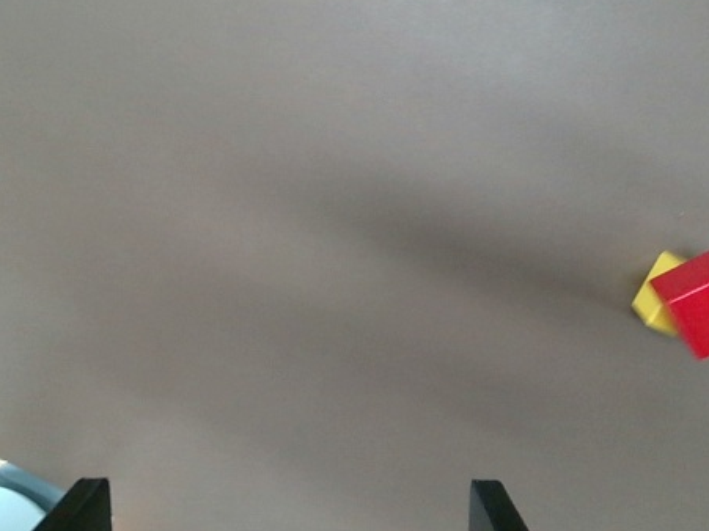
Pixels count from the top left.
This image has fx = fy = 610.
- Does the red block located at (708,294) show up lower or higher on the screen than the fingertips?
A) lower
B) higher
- B) higher
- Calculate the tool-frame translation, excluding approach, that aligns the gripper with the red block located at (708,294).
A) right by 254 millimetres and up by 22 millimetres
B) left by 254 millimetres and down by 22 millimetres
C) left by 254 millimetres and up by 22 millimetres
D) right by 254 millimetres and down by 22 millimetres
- A) right by 254 millimetres and up by 22 millimetres
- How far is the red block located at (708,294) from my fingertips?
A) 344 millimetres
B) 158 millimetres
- A) 344 millimetres
